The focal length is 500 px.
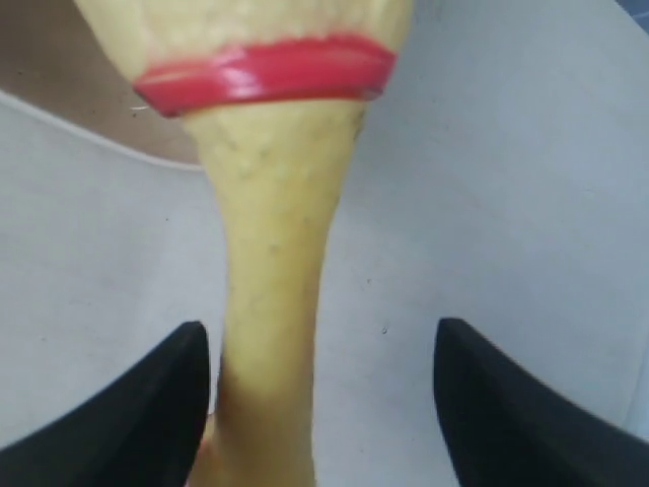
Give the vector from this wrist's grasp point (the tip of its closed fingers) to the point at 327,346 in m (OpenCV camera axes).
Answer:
(0.003, 0.046, 0.193)

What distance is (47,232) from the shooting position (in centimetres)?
23.5

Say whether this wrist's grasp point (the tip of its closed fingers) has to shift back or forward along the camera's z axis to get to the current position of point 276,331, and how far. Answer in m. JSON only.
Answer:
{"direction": "back", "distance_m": 0.020}

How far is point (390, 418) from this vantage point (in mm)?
342

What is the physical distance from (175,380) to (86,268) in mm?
173

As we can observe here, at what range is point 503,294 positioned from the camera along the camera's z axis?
1.263 feet

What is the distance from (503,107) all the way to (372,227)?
14.1 cm

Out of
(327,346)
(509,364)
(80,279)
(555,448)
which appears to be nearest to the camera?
(555,448)

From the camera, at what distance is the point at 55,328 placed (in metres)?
0.24

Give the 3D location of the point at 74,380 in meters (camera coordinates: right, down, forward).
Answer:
(-0.121, 0.077, 0.246)

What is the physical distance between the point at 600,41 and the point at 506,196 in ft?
0.53

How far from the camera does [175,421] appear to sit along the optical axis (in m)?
0.10

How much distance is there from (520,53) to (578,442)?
1.177 feet

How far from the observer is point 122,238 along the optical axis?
0.25 meters

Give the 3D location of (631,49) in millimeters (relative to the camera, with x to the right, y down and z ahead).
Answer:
(264, -148, 432)

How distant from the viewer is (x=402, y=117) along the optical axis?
32.6 centimetres

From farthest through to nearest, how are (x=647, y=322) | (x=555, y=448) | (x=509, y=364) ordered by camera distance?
(x=647, y=322) → (x=509, y=364) → (x=555, y=448)

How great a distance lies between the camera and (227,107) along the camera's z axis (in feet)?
0.28

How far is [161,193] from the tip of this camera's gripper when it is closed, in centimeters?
16.8

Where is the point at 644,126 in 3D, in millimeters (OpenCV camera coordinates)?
(287, -86, 451)

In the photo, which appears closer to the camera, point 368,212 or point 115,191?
point 115,191

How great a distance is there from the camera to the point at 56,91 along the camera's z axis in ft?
0.75

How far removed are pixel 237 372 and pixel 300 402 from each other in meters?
0.01

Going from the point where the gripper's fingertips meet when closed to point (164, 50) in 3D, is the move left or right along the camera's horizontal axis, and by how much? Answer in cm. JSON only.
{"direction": "left", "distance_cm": 2.6}

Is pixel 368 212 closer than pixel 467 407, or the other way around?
pixel 467 407

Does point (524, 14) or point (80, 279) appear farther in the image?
point (524, 14)

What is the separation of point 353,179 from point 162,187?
0.12 m
